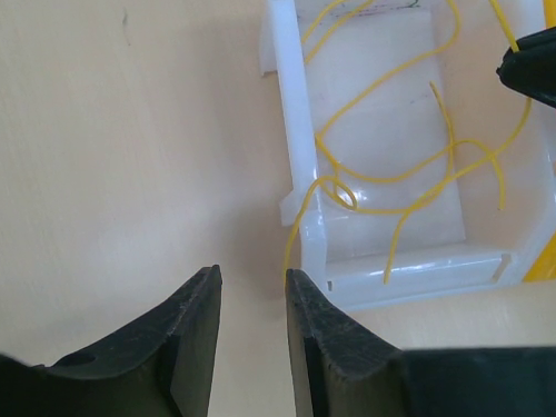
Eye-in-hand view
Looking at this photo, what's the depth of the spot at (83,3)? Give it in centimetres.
From the lens, the spot at (83,3) is about 25.4 centimetres away.
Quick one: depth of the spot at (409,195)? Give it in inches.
The distance between the lens and the spot at (409,195) is 10.4 inches.
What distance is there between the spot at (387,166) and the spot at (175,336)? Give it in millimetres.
From the spot at (387,166) to the spot at (175,336) it is 204 millimetres.
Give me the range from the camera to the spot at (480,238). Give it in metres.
Seen from the camera, the spot at (480,238) lies at a depth of 0.248 metres.
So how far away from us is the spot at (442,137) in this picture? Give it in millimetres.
The distance from the camera to the spot at (442,137) is 269 millimetres.
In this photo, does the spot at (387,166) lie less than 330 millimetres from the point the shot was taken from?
Yes
